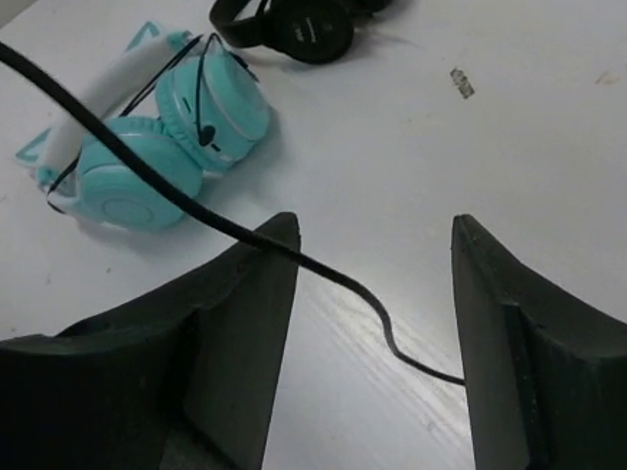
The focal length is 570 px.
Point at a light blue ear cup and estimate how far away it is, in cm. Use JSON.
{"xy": [232, 107], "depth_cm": 37.7}
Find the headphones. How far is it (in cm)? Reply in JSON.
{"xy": [303, 20], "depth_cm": 43.0}
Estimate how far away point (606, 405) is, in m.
0.048
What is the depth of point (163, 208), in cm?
37.4
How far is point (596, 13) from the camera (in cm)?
41.0
